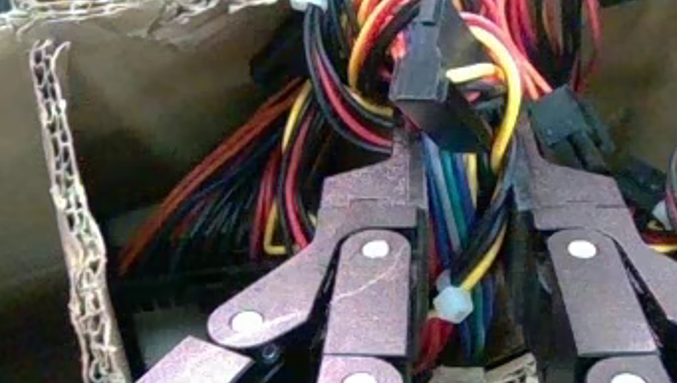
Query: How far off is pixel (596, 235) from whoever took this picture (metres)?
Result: approx. 0.114 m
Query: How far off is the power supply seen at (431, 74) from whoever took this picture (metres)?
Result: approx. 0.125 m
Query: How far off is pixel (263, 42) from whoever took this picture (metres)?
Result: approx. 0.191 m
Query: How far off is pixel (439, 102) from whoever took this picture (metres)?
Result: approx. 0.124 m
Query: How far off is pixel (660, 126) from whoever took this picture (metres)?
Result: approx. 0.231 m
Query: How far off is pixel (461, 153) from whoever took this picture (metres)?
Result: approx. 0.134 m
